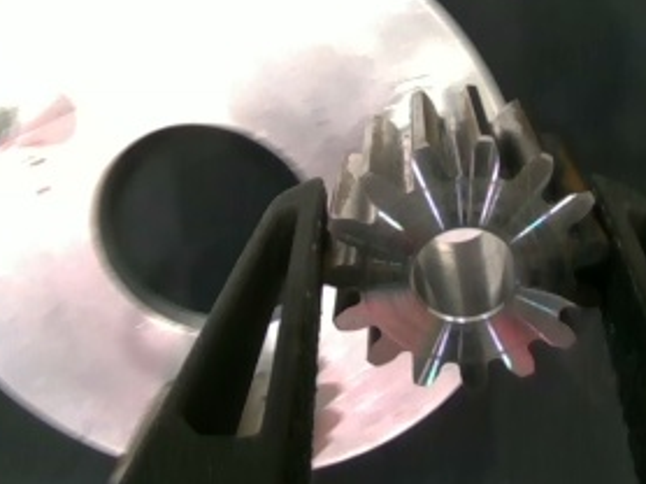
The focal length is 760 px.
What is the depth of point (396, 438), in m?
0.196
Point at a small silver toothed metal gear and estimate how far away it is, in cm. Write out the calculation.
Pixel: (449, 268)
Endpoints: (333, 236), (568, 236)
Apparent size = 568 - 333 = 235 px
Actual size: about 3.3 cm
Distance = focal length * actual size / apparent size = 760 * 3.3 / 235 = 10.7 cm
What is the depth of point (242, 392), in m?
0.088
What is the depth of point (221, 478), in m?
0.071
